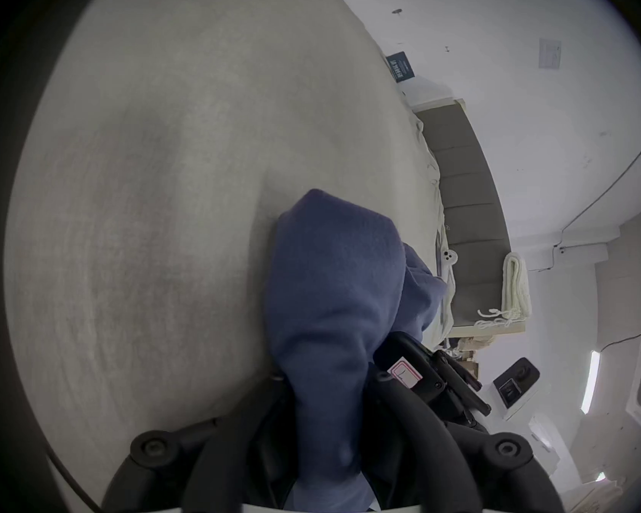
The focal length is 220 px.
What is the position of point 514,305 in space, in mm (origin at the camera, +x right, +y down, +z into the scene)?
(670, 158, 530)

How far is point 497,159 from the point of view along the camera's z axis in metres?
1.284

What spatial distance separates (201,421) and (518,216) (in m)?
3.702

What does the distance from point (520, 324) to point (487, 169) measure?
2.170 feet

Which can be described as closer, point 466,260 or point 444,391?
point 444,391

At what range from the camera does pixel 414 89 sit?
2.901ft

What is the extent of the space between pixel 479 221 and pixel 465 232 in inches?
3.13

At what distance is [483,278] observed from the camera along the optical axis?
0.651 m

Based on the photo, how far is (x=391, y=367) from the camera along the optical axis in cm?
13.1

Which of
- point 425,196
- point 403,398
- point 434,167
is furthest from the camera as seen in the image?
point 434,167

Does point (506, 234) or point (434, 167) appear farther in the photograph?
point (434, 167)

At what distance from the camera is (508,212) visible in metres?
2.174

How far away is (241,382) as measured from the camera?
7.2cm

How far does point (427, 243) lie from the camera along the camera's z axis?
1.586 feet

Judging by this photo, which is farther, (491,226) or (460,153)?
(460,153)

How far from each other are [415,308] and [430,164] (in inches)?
33.85

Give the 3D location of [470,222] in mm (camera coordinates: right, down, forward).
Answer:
(593, -148, 721)

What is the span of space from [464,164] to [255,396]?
1072 mm

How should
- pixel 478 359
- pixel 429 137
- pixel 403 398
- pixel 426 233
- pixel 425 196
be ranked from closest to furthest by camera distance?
pixel 403 398
pixel 426 233
pixel 425 196
pixel 429 137
pixel 478 359

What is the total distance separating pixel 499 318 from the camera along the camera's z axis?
0.577 meters

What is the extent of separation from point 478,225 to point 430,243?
386 mm

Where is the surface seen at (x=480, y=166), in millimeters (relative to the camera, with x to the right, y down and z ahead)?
(693, -411, 725)

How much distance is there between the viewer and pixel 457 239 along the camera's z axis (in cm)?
73.9
